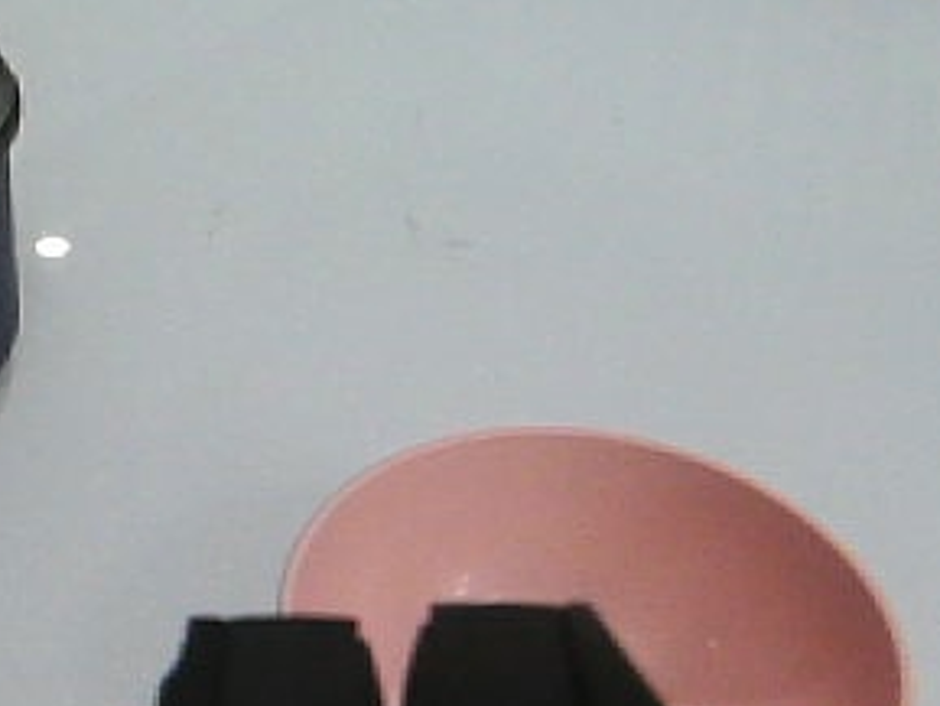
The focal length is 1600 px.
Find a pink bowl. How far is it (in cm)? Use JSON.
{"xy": [730, 597], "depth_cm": 39.6}
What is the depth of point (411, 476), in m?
0.391
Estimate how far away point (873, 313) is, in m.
0.573
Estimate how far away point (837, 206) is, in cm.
64.1
